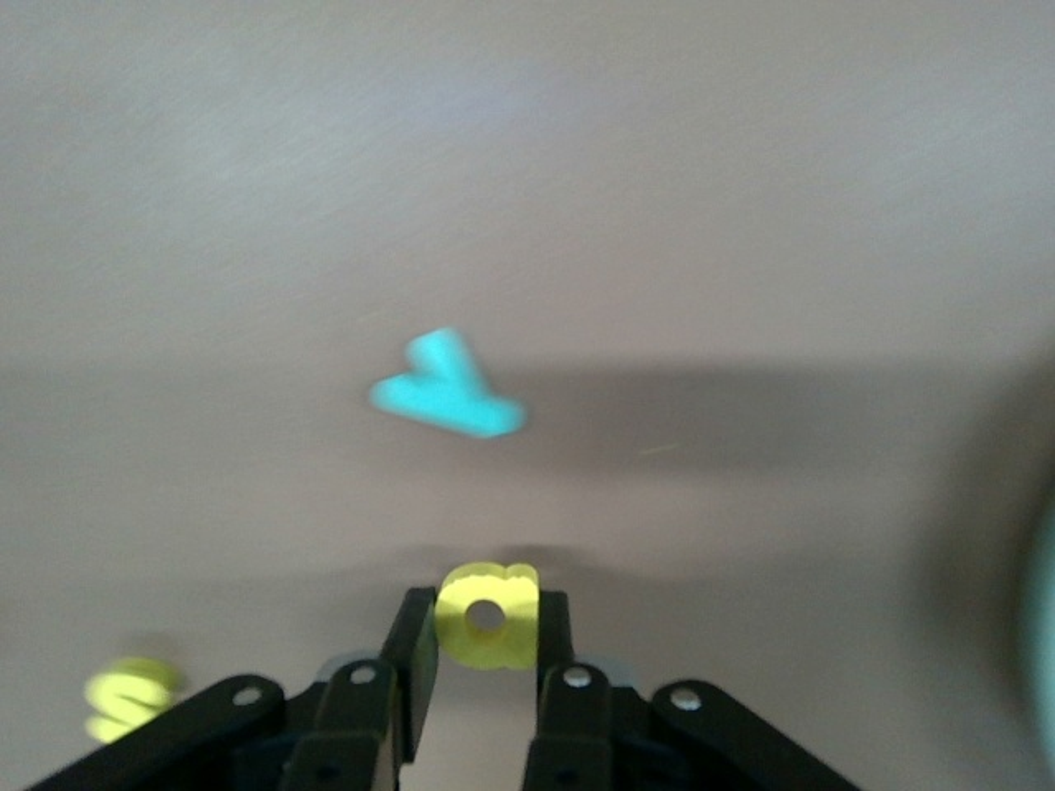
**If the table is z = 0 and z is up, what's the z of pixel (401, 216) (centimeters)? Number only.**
0.0

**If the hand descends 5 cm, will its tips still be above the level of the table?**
No.

